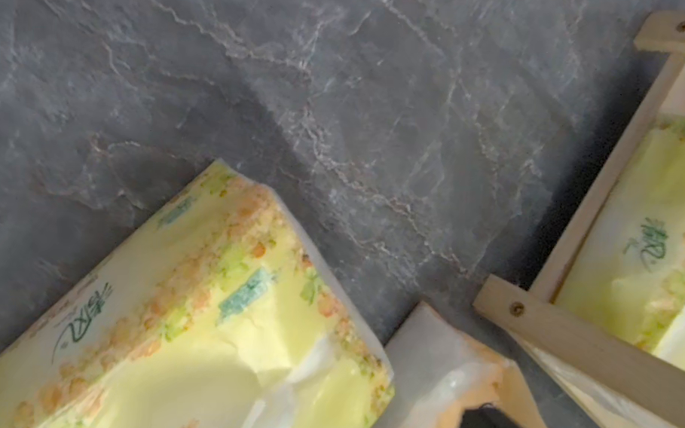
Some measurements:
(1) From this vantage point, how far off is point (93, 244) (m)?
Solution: Approximately 0.156 m
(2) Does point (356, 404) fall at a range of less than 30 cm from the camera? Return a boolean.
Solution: True
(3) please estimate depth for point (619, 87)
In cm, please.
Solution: Approximately 32.1 cm
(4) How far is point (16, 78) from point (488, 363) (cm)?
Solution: Approximately 20.8 cm
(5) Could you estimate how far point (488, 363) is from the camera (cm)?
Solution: Approximately 24.0 cm
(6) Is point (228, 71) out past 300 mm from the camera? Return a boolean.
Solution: False
